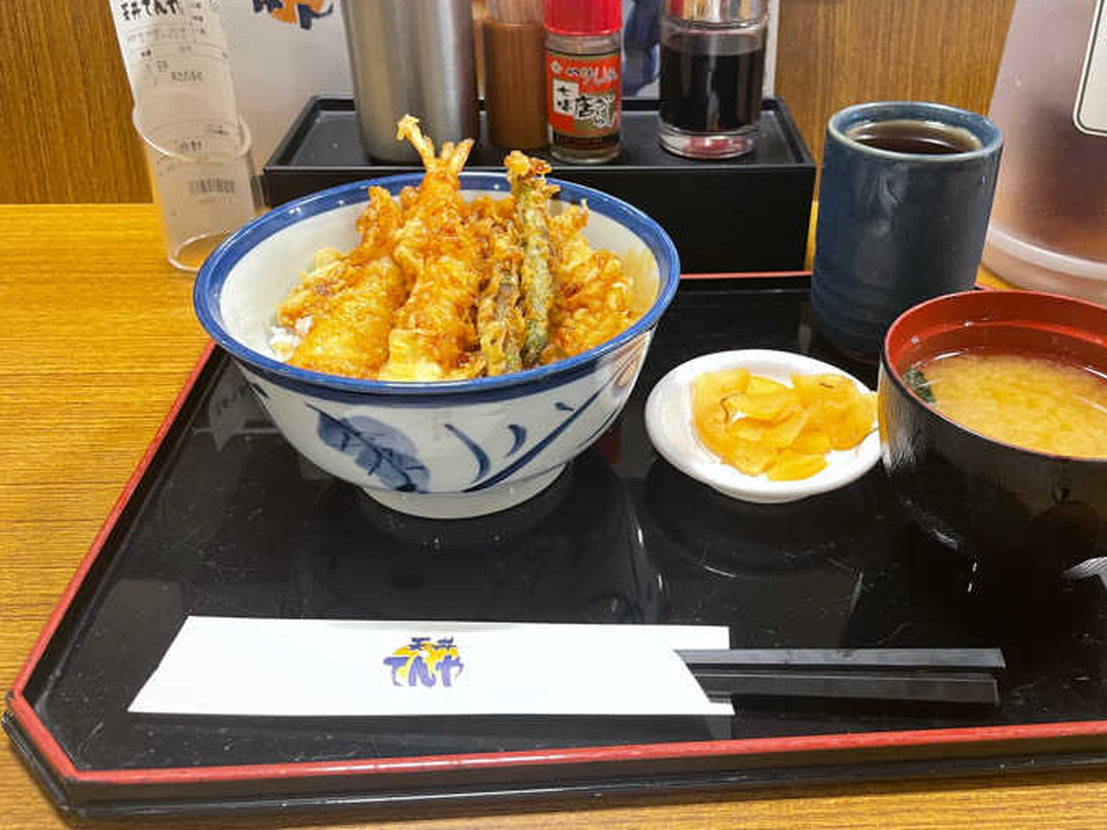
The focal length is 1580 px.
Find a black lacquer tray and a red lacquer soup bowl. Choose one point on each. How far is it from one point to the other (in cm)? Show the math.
Black lacquer tray: at (641, 174), depth ≈ 66.5 cm
Red lacquer soup bowl: at (1029, 481), depth ≈ 45.5 cm
Gap in the image plane ≈ 15.8 cm
Depth gap = 66.5 - 45.5 = 21.0 cm
Straight-line distance = √(gap in the image plane² + depth gap²) = √(15.8² + 21.0²) = 26.3 cm
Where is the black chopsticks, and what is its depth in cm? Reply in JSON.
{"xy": [849, 673], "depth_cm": 46.2}
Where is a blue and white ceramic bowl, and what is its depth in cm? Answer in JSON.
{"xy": [430, 419], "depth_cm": 46.8}
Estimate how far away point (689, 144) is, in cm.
68.0
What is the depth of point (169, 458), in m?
0.56
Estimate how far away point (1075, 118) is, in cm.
65.4
